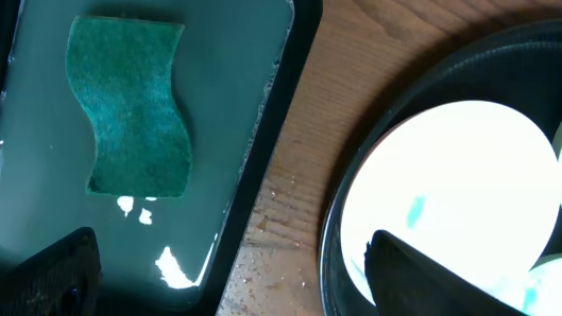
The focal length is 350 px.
Please give the three-axis offset from the jaws to the green sponge at (120, 49).
Getting the fingertips onto the green sponge at (120, 49) requires moving 6.7 cm to the left, 2.2 cm up and 13.6 cm forward.
I need the approach-axis distance from the fingertips to the black tray at (510, 71).
Counting only the direction the gripper points, the black tray at (510, 71) is ahead of the jaw tips by 18.8 cm.
I need to line up with the black tray at (510, 71). How far sideways?
The lateral move that lines the hand up with the black tray at (510, 71) is 21.7 cm to the right.
